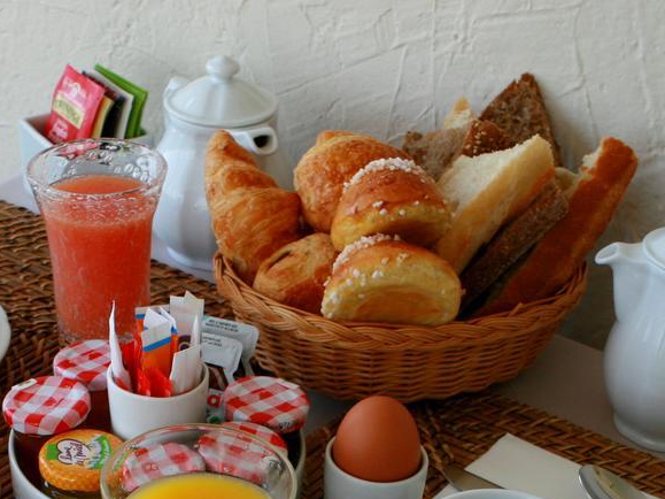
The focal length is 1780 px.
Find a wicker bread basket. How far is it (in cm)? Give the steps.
Position in the image: (395, 346)
Edges: (257, 344), (542, 346)
Apparent size = √((542 − 257)² + (346 − 344)²) = 285 px
Physical size ≈ 15.8 cm
Depth = focal length × physical size / apparent size = 1780 × 15.8 / 285 = 98.7 cm
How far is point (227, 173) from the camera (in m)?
1.046
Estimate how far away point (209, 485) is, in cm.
80.6
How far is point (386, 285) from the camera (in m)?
0.950
